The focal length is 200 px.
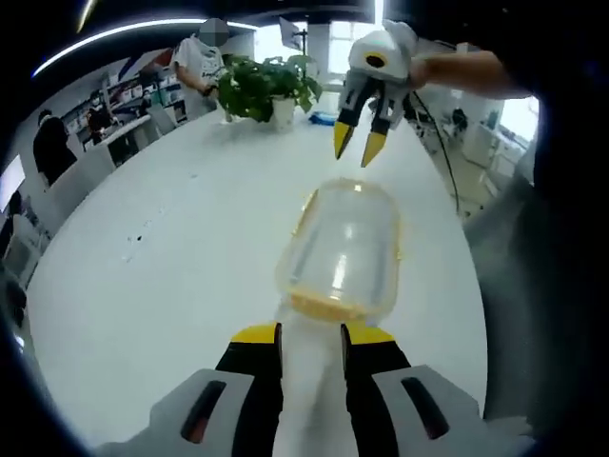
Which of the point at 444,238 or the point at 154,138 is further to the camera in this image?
the point at 154,138

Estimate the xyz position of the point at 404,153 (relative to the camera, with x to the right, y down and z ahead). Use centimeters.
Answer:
(29.2, -23.2, 54.8)

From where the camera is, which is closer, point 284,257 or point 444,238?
point 284,257

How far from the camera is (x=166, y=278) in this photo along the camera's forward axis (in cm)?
23.1

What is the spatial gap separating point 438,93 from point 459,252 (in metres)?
4.066

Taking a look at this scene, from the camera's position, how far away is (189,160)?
0.498 m

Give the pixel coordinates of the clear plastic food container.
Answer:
[341, 255]

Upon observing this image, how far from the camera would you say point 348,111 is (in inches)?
9.49

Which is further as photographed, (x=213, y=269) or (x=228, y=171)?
(x=228, y=171)

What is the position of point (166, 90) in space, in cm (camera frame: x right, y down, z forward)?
(-318.1, -304.3, 279.2)

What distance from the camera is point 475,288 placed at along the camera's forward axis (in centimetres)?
22.7

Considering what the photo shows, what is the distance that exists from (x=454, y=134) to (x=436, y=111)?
0.558m

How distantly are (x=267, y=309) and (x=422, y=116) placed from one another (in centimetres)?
325.3

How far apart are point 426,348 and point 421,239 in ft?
0.588

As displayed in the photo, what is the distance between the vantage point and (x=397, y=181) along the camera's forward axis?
16.60 inches

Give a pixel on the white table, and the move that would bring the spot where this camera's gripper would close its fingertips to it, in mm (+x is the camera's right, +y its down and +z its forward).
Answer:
(171, 267), offset (-206, 7, 122)

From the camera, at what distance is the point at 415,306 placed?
218 mm

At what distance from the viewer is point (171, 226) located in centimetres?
30.6

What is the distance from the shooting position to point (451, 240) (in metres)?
0.298
